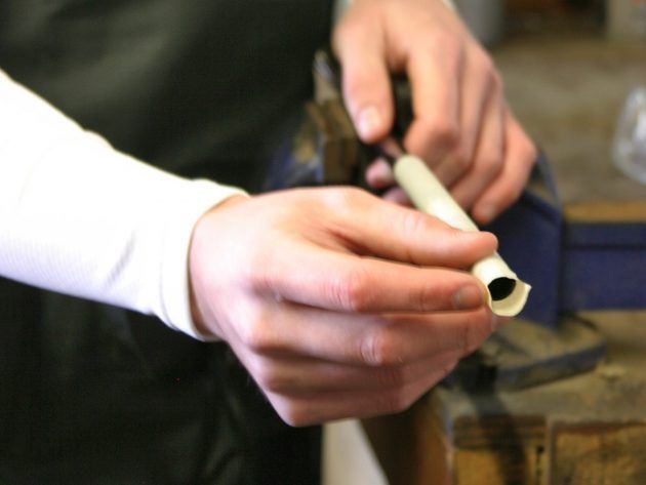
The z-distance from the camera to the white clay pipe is 20.8 in.
